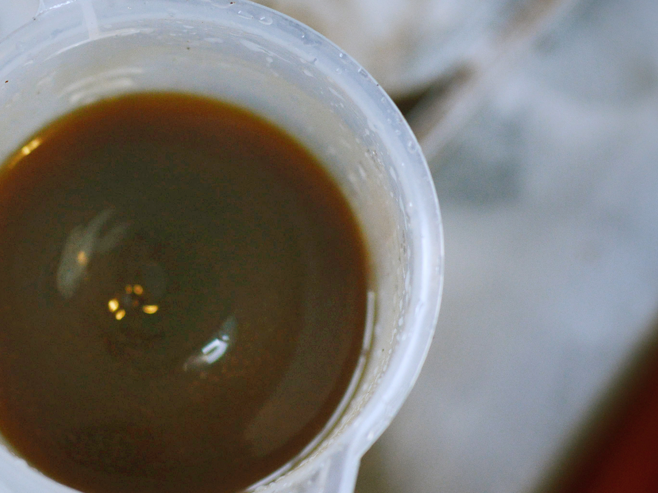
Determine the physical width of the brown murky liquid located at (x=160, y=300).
Something like 3.5 inches.
